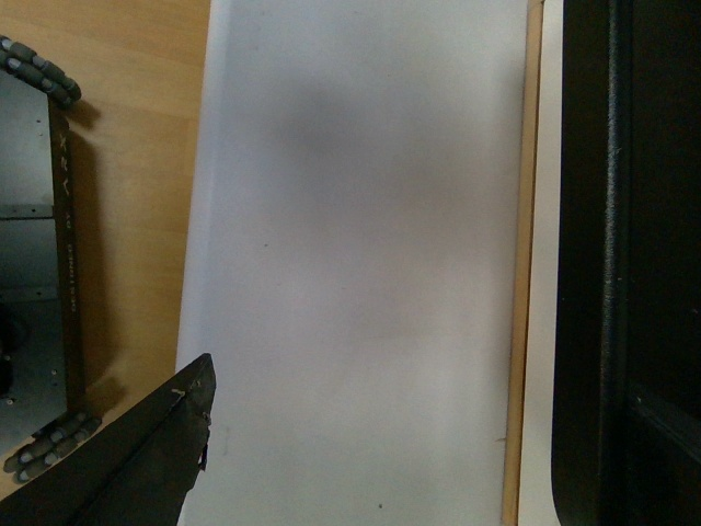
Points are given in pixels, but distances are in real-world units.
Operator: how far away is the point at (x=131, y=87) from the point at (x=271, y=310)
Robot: 87.1 centimeters.
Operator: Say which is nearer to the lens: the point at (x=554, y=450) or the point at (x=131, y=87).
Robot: The point at (x=554, y=450).
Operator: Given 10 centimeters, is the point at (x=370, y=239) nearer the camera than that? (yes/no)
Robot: No.
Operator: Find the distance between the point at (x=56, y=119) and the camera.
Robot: 78.0 centimeters.
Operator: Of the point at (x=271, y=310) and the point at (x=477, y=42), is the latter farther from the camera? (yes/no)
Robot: Yes.
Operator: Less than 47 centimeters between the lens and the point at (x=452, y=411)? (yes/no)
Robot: Yes.
